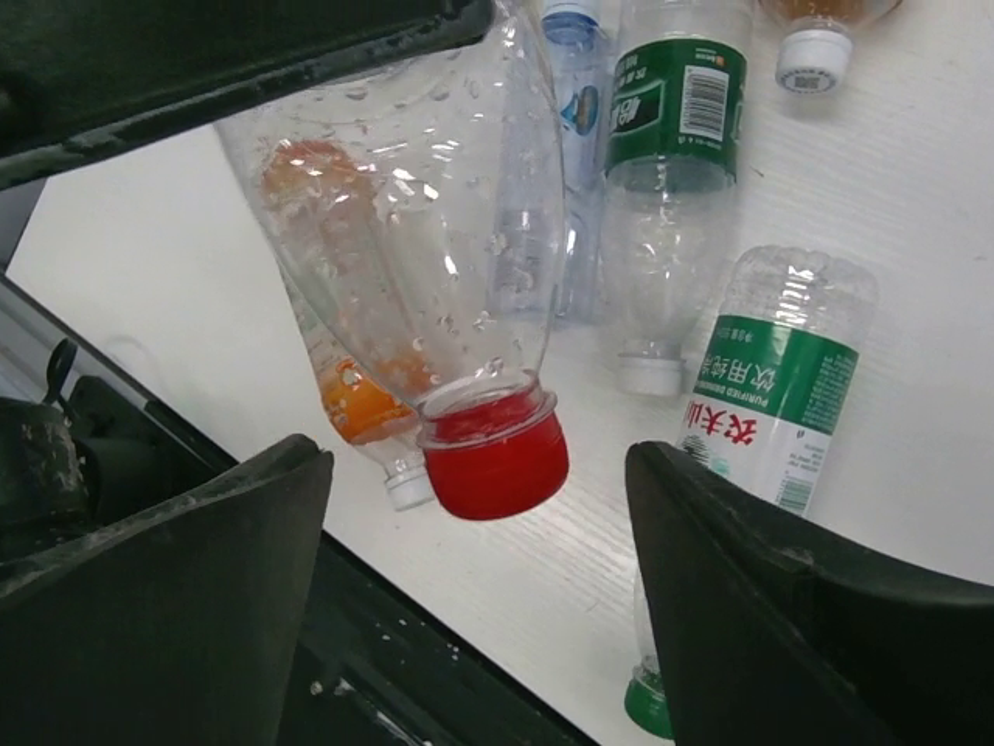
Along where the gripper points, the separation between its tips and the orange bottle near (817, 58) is 21.8 cm.
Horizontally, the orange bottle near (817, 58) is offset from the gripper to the right.
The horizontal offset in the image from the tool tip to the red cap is 0.5 cm to the right.
